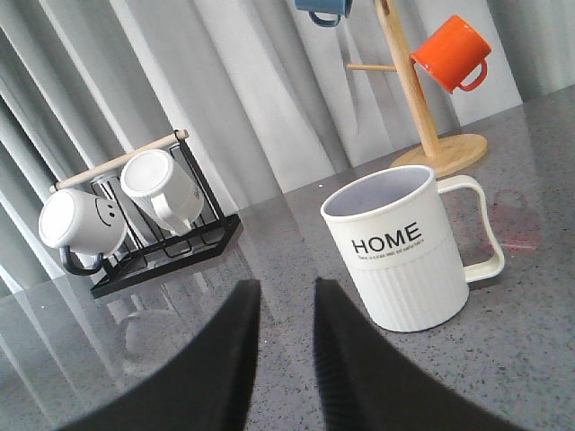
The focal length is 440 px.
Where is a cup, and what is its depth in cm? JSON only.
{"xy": [404, 248], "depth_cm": 28.7}
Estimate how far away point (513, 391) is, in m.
0.237
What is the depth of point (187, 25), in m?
0.753
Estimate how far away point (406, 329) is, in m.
0.311
